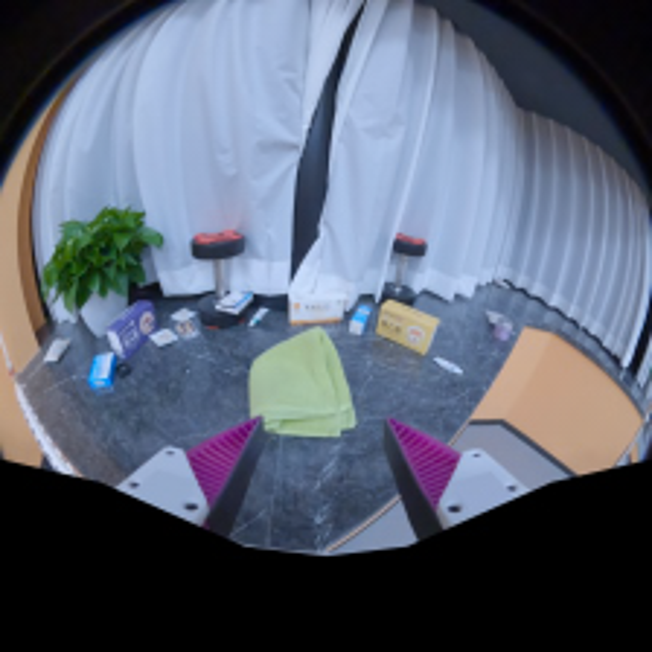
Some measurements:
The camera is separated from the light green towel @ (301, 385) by 481 mm.
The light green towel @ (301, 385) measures 187 mm across.
